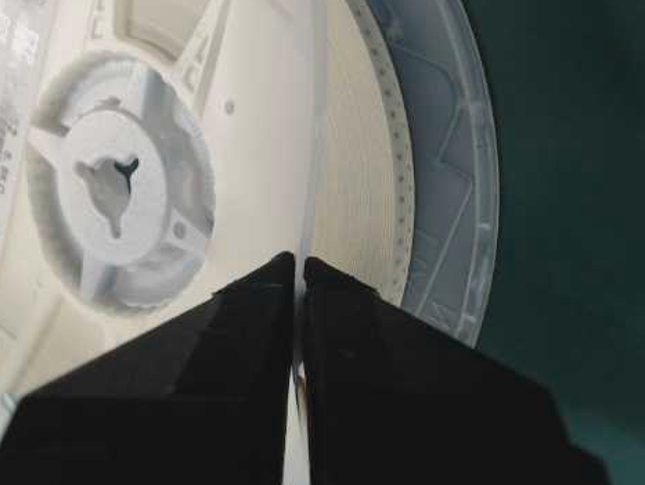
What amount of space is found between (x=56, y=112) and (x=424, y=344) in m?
0.118

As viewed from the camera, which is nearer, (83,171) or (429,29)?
(429,29)

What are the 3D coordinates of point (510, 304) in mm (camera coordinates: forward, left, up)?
(148, -31, -10)

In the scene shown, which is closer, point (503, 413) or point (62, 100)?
point (503, 413)

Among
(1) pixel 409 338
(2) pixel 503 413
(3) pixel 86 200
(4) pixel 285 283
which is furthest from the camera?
(3) pixel 86 200

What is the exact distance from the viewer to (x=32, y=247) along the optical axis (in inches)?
7.82

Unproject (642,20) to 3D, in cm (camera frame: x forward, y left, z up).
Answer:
(13.0, -4.6, 3.2)

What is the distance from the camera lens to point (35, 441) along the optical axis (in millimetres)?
80

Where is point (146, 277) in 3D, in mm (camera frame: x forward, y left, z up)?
(183, 36, -7)

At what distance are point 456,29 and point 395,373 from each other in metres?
0.069

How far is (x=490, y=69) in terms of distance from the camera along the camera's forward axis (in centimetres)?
14.3

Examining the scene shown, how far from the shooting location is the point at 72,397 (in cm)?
8.7

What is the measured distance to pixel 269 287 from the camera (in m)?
0.133

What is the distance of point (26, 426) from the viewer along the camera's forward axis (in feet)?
0.269

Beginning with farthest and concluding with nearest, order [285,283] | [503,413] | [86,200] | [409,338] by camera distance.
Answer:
[86,200], [285,283], [409,338], [503,413]

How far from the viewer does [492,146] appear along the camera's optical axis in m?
0.143

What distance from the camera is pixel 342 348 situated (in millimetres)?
102

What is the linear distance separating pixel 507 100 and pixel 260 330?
58 mm

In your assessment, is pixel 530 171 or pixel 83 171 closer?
pixel 530 171

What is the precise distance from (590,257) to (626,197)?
0.035ft

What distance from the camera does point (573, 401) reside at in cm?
14.5
